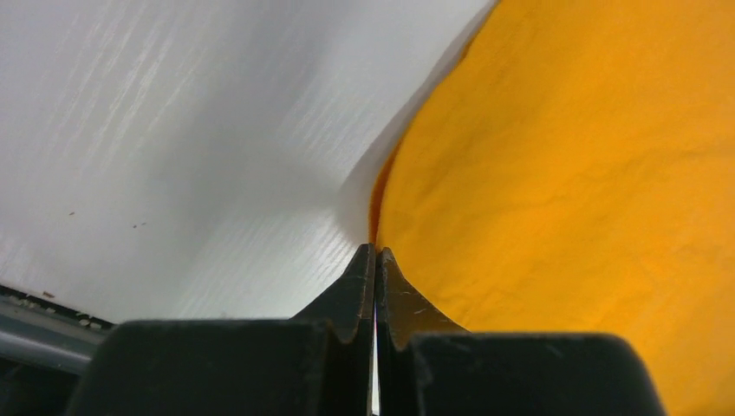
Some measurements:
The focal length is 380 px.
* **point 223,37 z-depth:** 133 millimeters
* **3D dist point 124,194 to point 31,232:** 36 millimeters
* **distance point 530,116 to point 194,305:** 175 millimeters
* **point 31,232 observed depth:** 139 millimeters
